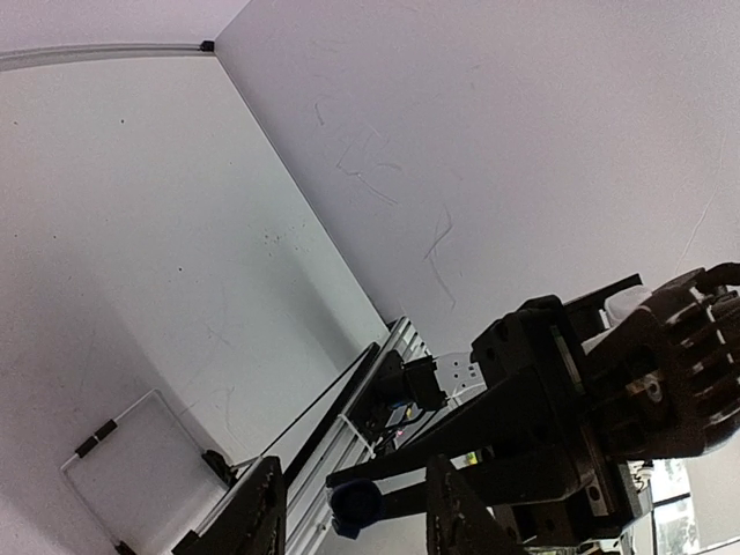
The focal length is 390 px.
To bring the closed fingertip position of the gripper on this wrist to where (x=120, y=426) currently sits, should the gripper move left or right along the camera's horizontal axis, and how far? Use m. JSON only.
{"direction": "left", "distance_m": 0.257}

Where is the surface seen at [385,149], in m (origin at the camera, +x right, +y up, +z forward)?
(0.047, 0.224, 0.707)

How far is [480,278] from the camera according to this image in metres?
0.73

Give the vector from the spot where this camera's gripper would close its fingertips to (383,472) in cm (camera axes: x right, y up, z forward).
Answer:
(0.7, -1.3, 2.1)

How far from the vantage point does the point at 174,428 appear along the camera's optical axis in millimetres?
395

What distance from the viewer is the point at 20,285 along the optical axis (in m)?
0.31

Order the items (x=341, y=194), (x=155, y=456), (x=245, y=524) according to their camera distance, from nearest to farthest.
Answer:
1. (x=245, y=524)
2. (x=155, y=456)
3. (x=341, y=194)

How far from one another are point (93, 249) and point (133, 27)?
1.439 feet

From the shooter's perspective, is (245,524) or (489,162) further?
(489,162)

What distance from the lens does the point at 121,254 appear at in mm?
427

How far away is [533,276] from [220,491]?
62.1 centimetres

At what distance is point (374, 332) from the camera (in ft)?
2.53

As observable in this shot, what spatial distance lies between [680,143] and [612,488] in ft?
2.12

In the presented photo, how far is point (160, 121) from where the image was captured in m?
0.55

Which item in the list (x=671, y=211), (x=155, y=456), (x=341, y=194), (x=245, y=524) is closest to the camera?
(x=245, y=524)

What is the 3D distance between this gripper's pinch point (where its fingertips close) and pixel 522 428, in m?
0.06

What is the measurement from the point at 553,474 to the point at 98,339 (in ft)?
1.44

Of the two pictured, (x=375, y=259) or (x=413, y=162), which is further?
(x=375, y=259)

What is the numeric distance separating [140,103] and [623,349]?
676 millimetres

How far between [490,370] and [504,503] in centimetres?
7.8

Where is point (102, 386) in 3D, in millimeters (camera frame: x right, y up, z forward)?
(-277, -125, 349)

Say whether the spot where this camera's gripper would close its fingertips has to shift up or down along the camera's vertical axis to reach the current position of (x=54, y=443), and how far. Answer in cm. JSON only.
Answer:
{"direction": "down", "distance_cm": 12.0}

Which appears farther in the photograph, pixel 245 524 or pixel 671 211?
pixel 671 211

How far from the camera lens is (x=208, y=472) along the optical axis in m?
0.40

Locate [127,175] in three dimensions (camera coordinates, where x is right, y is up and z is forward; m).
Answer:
(-0.323, 0.132, 0.471)

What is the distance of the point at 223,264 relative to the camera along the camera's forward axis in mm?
553

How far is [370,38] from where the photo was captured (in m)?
0.63
